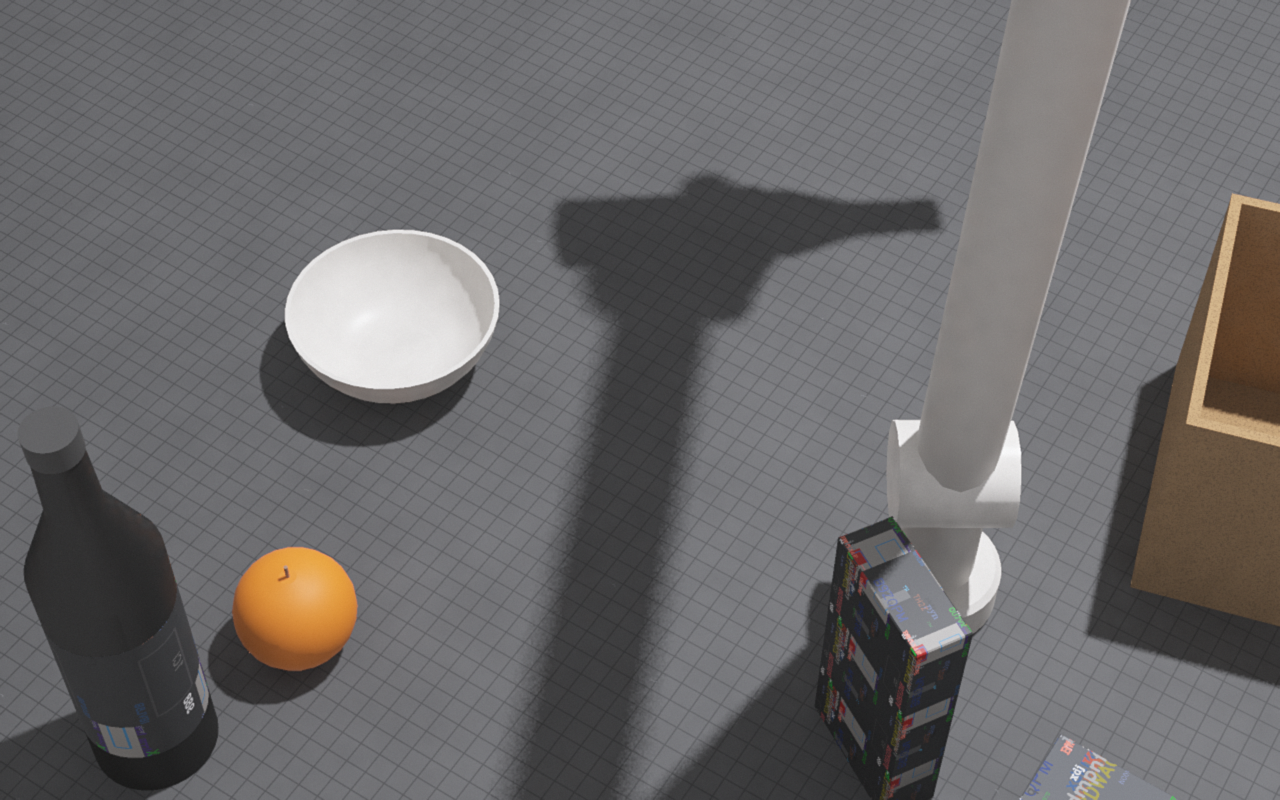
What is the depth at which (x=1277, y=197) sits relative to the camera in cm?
154.3

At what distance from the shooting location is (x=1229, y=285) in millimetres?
1356

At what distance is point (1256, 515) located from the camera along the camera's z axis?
122.5 centimetres

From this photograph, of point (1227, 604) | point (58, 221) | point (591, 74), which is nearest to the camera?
point (1227, 604)

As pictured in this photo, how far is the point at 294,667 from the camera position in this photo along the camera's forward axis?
4.082 ft

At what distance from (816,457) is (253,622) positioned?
1.307ft

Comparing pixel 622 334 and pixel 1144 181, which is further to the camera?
pixel 1144 181

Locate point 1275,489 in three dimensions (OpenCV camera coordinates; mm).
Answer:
(377, 53, 1203)

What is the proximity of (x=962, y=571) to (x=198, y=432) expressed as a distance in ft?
1.733

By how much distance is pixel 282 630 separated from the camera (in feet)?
4.012

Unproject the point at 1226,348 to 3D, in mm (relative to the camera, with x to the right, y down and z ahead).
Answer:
(405, -36, 1400)

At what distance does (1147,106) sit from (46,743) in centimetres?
95.8

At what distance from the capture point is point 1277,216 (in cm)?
129.9

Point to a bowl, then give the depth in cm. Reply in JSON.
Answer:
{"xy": [392, 315], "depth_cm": 145.5}

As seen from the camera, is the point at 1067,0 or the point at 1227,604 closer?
the point at 1067,0

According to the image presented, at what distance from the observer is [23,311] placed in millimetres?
1463

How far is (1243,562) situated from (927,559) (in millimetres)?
200

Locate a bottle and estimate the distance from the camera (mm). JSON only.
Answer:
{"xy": [113, 616], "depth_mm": 1078}

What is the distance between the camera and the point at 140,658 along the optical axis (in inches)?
43.92
